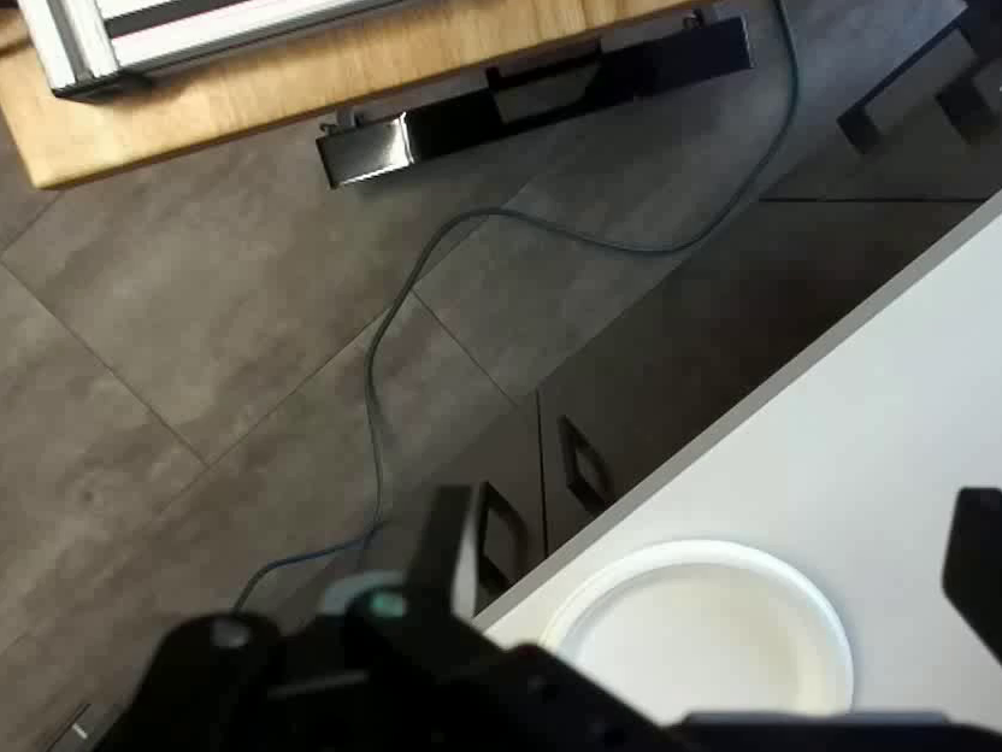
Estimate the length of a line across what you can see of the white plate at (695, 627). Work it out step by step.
True span ≈ 20.3 cm
Edges: (541, 638), (839, 622)
Span in the image = √((839 − 541)² + (638 − 622)²) = 298 px
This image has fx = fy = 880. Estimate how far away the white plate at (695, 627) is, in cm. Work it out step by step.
Distance = focal length × true span ÷ span in the image = 880 × 20.3 ÷ 298 = 59.9 cm
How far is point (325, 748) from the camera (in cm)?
11.4
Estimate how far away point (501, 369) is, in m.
1.471
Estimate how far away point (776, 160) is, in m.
1.377
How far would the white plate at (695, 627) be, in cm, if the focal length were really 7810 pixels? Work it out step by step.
Distance = focal length × true span ÷ span in the image = 7810 × 20.3 ÷ 298 = 532.0 cm
